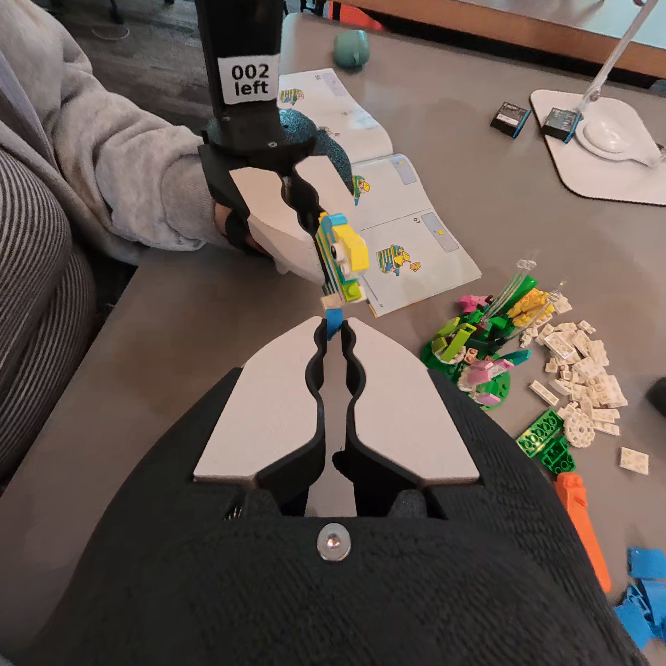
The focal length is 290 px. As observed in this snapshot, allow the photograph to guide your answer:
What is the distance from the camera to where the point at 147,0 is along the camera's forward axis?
1.911m

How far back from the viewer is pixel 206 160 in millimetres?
183

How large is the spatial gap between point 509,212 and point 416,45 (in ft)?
1.192

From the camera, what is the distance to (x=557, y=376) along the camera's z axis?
0.262 metres

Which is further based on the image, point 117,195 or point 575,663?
point 117,195

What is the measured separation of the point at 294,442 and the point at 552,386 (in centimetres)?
27.7

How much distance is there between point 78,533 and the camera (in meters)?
0.189

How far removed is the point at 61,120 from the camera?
24.9 centimetres

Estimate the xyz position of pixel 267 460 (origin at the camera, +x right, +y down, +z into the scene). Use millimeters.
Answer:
(-15, 29, 67)

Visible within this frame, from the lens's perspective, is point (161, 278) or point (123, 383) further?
point (161, 278)

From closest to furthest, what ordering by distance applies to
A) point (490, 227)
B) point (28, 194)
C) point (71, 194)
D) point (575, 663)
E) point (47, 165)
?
point (575, 663), point (28, 194), point (47, 165), point (71, 194), point (490, 227)

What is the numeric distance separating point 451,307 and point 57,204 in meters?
0.333

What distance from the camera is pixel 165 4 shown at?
1.906m

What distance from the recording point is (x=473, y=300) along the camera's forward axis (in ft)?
0.901

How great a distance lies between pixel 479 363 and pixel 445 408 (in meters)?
0.162

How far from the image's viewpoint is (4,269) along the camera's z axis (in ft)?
0.592

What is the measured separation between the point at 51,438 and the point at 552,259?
0.482m

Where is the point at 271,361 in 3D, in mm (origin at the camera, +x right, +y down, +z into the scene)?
(-21, 10, 99)

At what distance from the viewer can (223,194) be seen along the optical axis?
0.169 meters

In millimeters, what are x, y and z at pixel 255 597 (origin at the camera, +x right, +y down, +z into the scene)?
(-11, 40, 43)

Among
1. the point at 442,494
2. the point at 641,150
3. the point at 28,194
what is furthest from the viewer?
the point at 641,150

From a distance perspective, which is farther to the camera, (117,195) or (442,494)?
(117,195)

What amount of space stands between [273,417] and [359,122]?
0.422 meters
